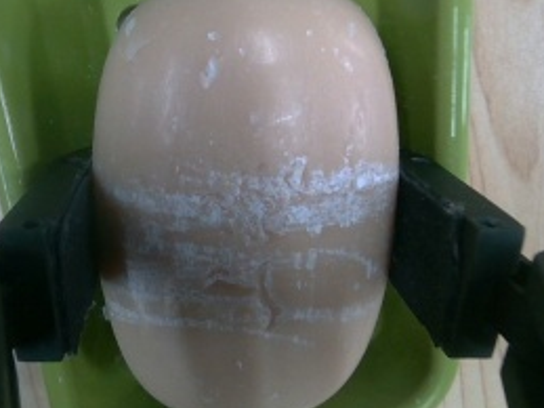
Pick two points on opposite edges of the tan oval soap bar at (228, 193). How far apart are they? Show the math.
Physical span ≈ 5.0 cm
Endpoints: (95, 193), (393, 193)
Span in the image = 393 - 95 = 298 px
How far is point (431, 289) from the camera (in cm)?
7.6
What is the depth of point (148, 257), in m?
0.074
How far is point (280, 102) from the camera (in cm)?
6.6
